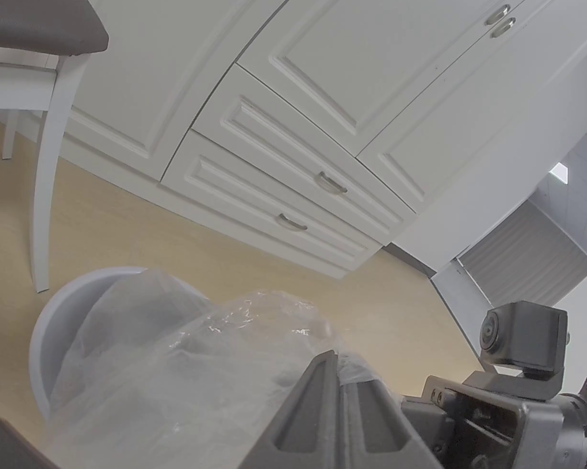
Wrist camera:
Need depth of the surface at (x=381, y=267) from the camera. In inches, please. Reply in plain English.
Looking through the camera, the surface at (x=381, y=267) is about 61.9 in away.
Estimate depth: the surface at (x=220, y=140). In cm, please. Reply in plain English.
The distance between the lens and the surface at (x=220, y=140) is 58.5 cm.
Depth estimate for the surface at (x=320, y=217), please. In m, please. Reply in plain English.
The depth of the surface at (x=320, y=217) is 0.807 m.
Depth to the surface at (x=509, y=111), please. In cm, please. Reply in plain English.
The surface at (x=509, y=111) appears at a camera distance of 59.3 cm.
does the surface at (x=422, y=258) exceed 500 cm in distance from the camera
no
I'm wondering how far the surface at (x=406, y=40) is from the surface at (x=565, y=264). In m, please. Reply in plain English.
The distance from the surface at (x=565, y=264) to the surface at (x=406, y=40) is 6.971 m.
